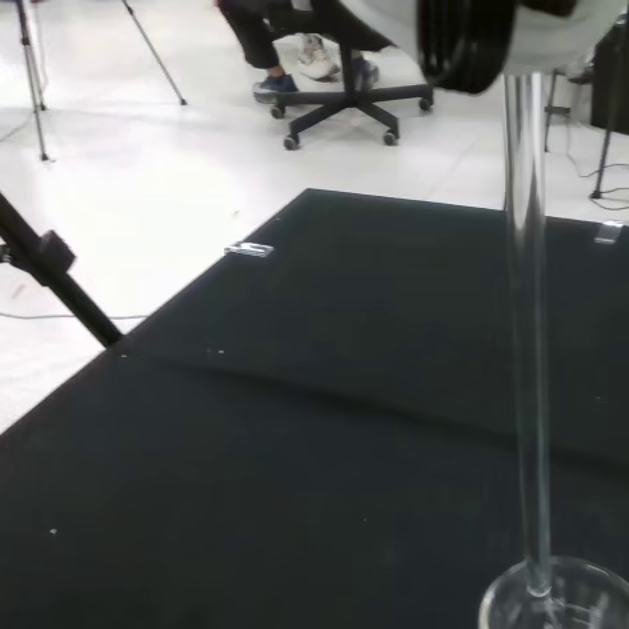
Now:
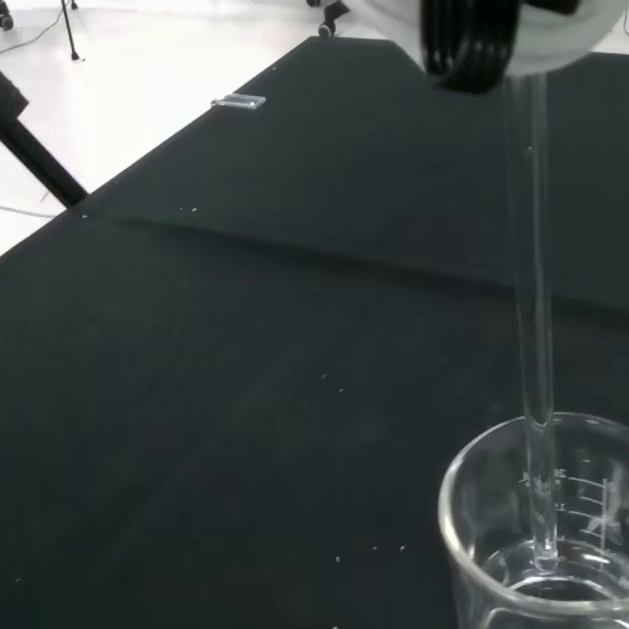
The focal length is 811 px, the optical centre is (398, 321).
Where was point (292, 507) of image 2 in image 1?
[333, 623]
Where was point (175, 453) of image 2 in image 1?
[230, 577]
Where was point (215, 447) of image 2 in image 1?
[263, 571]
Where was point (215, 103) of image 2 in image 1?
[228, 250]
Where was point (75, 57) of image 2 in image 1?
[44, 158]
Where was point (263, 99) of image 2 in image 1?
[271, 248]
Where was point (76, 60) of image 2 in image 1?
[46, 161]
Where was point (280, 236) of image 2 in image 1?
[299, 379]
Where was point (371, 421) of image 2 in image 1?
[392, 549]
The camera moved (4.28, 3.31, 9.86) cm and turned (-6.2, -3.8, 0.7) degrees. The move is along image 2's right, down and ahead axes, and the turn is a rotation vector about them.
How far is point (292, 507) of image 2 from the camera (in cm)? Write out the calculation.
Same point in image 1: (333, 623)
Lens distortion: small
With the camera's turn undone = (333, 623) rotated by (6.2, 3.8, -0.7) degrees = (391, 526)
Shift in x = 391 - 292 = 99 px
Pixels from centre = 391 - 398 = -7 px
Depth = (focal length * move right - pixels from centre * move ahead) / shift = (811 * 4.28 - (-7) * 9.86) / 99 = (3471.08 - (-69.02)) / 99 = 3540.1 / 99 = 35.8 cm
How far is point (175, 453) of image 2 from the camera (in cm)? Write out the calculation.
Same point in image 1: (230, 577)
Lens distortion: small
With the camera's turn undone = (230, 577) rotated by (6.2, 3.8, -0.7) degrees = (292, 483)
Shift in x = 292 - 175 = 117 px
Pixels from centre = 292 - 398 = -106 px
Depth = (focal length * move right - pixels from centre * move ahead) / shift = (811 * 4.28 - (-106) * 9.86) / 117 = (3471.08 - (-1045.16)) / 117 = 4516.24 / 117 = 38.6 cm
